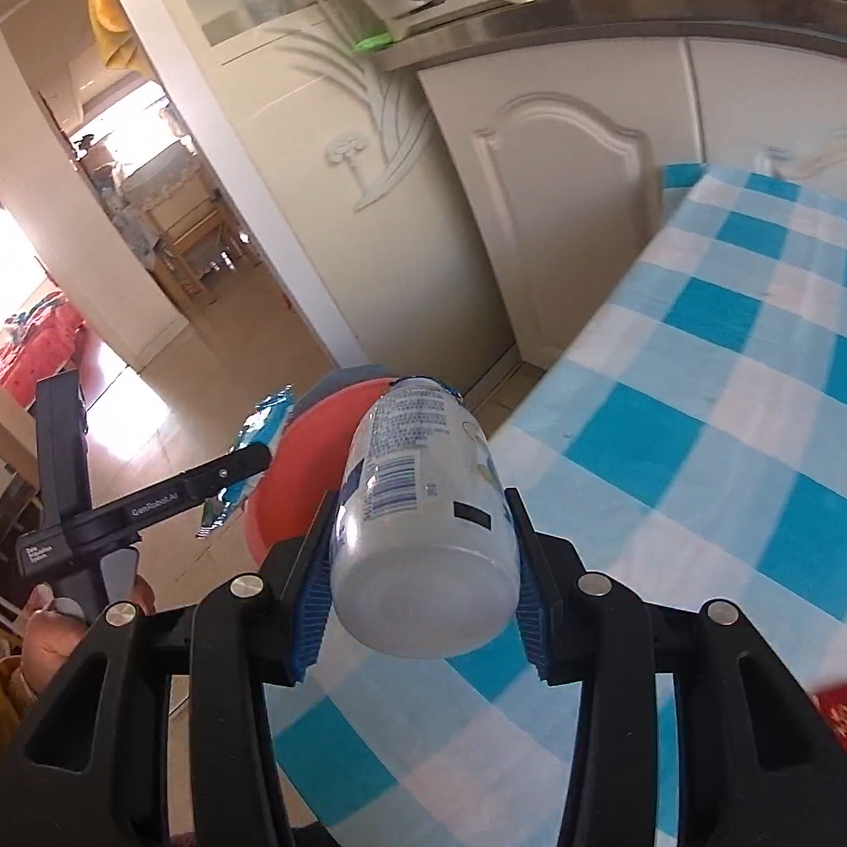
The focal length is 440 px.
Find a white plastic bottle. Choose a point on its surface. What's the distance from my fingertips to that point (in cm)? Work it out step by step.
Where the fingertips would meet: pixel (431, 512), depth ~ 12.9 cm
White plastic bottle: pixel (425, 555), depth ~ 7.8 cm
Ahead = object depth - fingertip depth = 7.8 - 12.9 = -5.1 cm
Right of the fingertips ~ -0.1 cm
Down from the fingertips ~ -0.6 cm
Distance = sqrt(ahead**2 + right**2 + down**2) = sqrt((-5.1)**2 + (-0.1)**2 + (-0.6)**2) = 5.1 cm
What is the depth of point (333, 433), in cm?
46.5
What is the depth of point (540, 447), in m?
0.225
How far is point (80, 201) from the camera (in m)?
1.602
